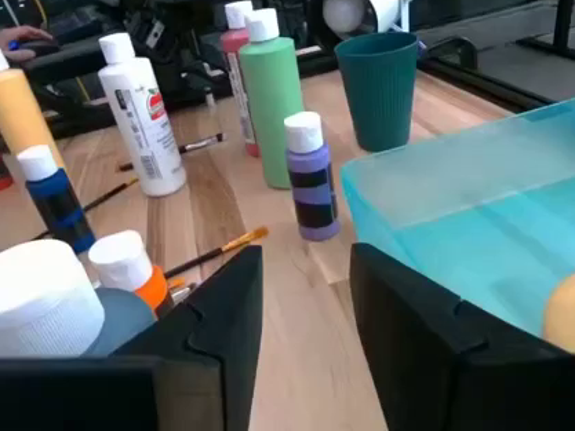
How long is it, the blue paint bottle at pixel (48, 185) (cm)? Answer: 10.1 cm.
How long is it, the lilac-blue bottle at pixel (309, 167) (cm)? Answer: 10.3 cm.
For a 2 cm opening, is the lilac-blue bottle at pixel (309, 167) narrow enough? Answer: No.
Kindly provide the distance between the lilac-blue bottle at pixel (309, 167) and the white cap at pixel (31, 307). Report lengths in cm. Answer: 24.4 cm.
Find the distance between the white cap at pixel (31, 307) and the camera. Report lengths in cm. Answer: 9.6 cm.
